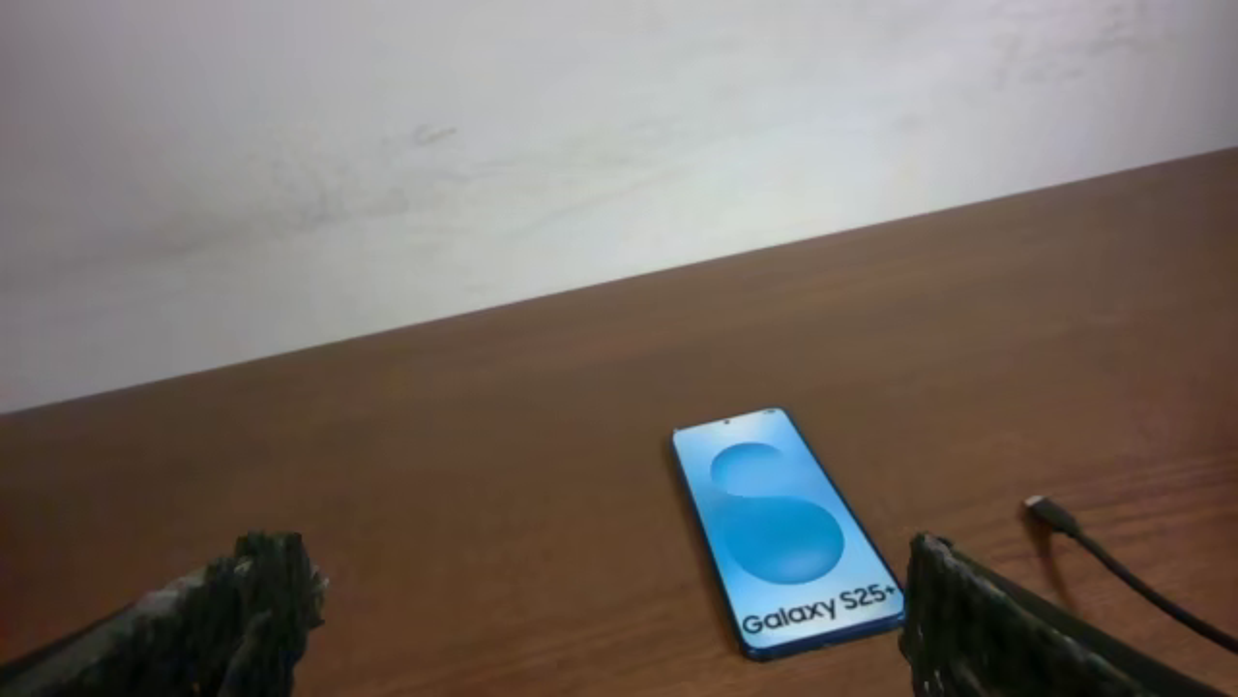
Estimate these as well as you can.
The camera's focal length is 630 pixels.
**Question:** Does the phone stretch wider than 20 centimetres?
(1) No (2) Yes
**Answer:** (1)

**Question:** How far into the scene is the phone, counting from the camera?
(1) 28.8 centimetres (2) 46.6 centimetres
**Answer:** (1)

